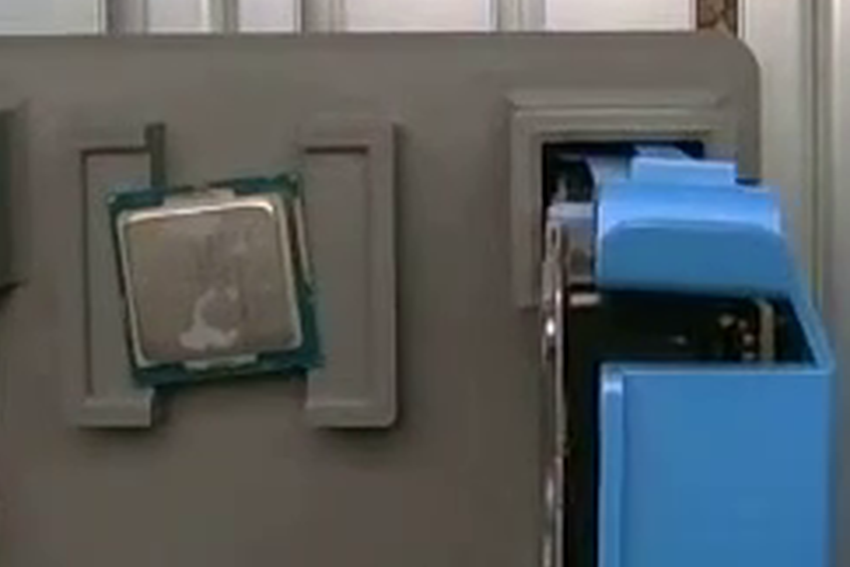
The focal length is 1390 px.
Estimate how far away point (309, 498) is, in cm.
27.8
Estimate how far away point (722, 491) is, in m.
0.122
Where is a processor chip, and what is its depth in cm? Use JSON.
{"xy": [215, 285], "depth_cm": 26.3}
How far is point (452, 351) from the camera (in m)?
0.276
